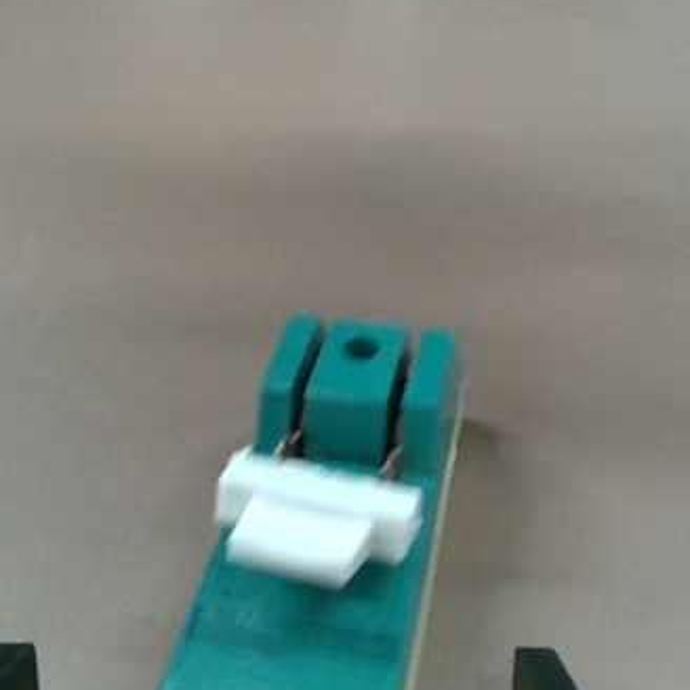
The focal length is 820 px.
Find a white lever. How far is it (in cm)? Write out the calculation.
Location: (314, 516)
Edges: (218, 499), (410, 546)
Apparent size = √((410 - 218)² + (546 - 499)²) = 198 px
Real size ≈ 3.9 cm
Distance from the camera = focal length × real size / apparent size = 820 × 3.9 / 198 = 16.2 cm
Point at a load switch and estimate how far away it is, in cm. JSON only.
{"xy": [310, 609], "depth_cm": 15.8}
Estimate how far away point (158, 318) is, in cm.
28.2
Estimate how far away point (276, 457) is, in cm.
18.3
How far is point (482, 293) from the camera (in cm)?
28.3
